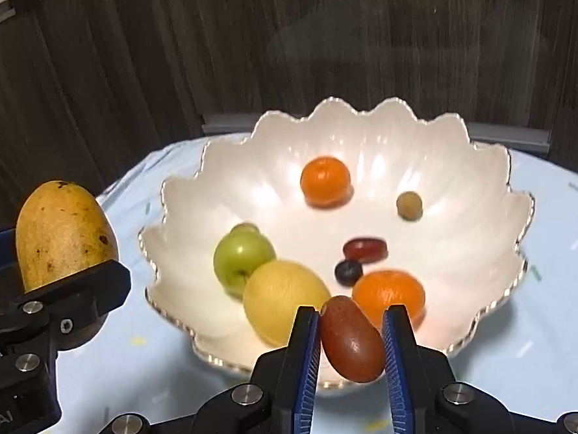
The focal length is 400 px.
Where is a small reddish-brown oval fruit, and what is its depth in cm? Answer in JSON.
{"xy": [352, 339], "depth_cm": 11.0}
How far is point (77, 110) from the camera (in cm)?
72.5
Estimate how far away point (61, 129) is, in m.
0.716
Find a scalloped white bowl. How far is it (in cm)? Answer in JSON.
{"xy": [488, 214], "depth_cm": 29.1}
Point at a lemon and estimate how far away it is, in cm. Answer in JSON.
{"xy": [283, 299], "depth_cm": 23.1}
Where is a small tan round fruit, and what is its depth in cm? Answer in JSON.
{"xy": [410, 206], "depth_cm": 33.0}
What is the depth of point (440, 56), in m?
0.490
